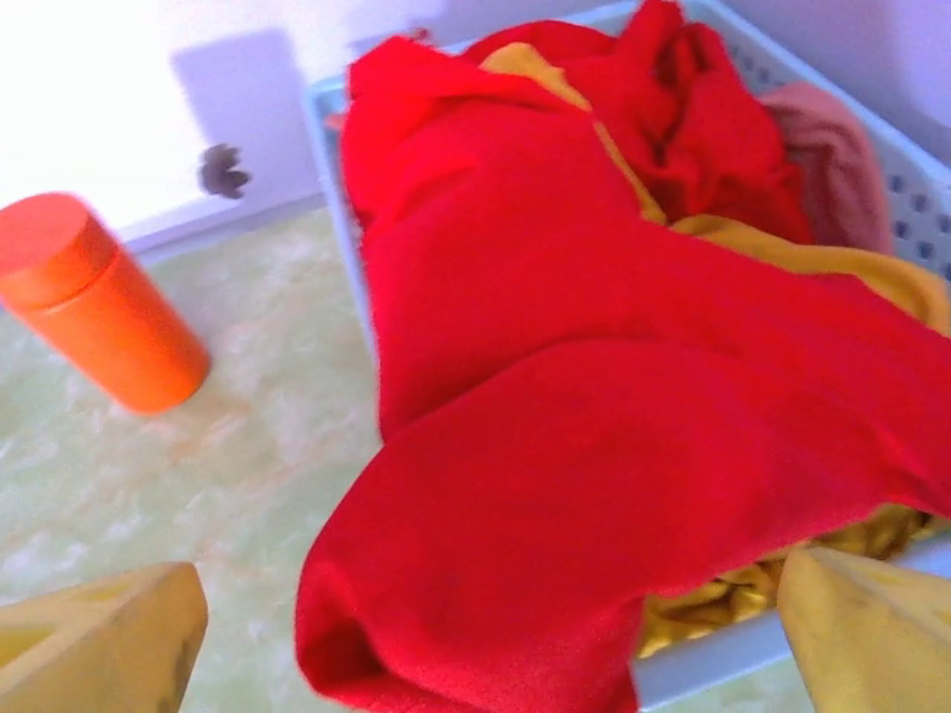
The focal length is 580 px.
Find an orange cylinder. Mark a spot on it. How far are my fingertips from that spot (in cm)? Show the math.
Where the fingertips would meet: at (490, 583), depth ≈ 9.3 cm
Orange cylinder: at (70, 281), depth ≈ 23.7 cm
Forward = object depth - fingertip depth = 23.7 - 9.3 = 14.4 cm
Right of the fingertips ≈ -17.1 cm
Down from the fingertips ≈ -6.8 cm
Straight-line distance = √(forward² + right² + down²) = √(14.4² + (-17.1)² + (-6.8)²) = 23.4 cm
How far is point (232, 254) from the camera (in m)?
0.378
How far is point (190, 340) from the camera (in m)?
0.310
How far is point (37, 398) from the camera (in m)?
0.324
